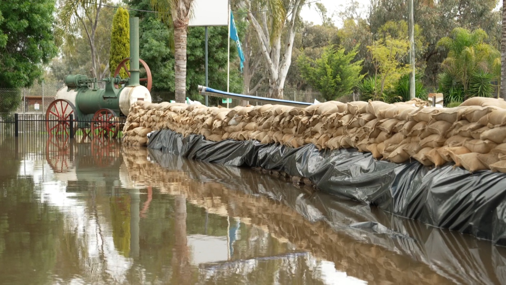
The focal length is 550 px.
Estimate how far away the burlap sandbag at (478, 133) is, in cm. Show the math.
Endpoints: (473, 138), (486, 126)
True span: about 16.3 cm
Span in the image = sqrt((486 - 473)^2 + (138 - 126)^2) = 18 px
Distance from the camera = focal length * true span / span in the image = 550 * 16.3 / 18 = 498.1 cm
